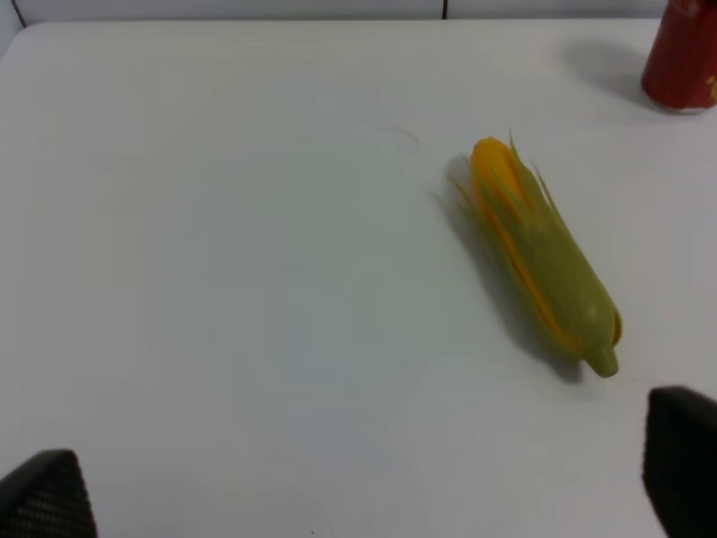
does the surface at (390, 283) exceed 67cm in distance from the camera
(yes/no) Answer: no
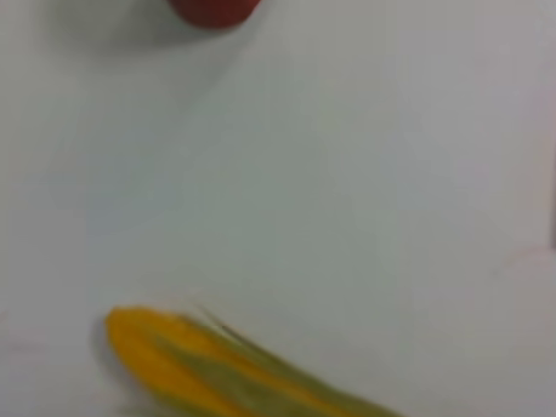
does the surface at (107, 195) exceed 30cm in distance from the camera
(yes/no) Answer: yes
